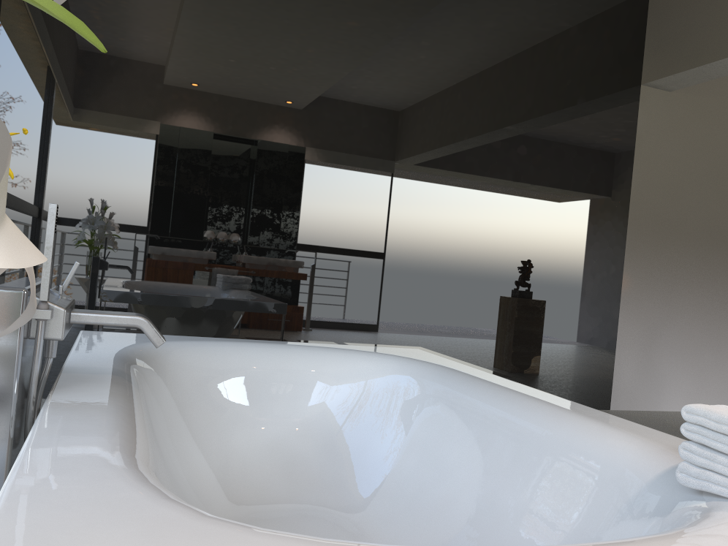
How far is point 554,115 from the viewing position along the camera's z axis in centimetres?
434

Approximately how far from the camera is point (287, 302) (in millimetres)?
3743

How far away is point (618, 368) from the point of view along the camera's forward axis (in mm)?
4604

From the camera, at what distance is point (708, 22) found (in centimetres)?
408

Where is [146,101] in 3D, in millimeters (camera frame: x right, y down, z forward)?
(-1155, -913, 3434)

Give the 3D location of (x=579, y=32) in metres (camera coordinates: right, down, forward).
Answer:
(1.47, -1.63, 4.38)

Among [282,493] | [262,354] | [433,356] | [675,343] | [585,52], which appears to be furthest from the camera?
[675,343]

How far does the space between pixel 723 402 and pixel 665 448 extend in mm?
4240

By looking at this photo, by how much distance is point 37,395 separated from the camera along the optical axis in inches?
55.3

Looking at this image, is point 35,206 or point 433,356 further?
point 35,206

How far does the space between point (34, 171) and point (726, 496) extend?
327 centimetres

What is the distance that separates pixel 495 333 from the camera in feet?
13.9

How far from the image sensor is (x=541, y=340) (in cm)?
436

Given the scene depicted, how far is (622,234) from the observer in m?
4.57

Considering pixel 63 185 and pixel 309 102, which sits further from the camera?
pixel 309 102

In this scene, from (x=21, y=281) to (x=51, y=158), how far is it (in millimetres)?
2153

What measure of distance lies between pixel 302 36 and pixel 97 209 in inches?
59.2

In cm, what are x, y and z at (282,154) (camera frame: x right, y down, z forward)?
(-47, -68, 370)

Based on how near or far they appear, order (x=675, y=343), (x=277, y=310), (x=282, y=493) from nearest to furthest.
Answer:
(x=282, y=493) < (x=277, y=310) < (x=675, y=343)

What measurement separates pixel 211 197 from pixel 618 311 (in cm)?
291

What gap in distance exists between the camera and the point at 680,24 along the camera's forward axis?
4290 mm

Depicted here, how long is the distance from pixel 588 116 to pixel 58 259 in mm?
3441

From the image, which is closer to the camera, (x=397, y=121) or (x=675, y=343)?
(x=397, y=121)
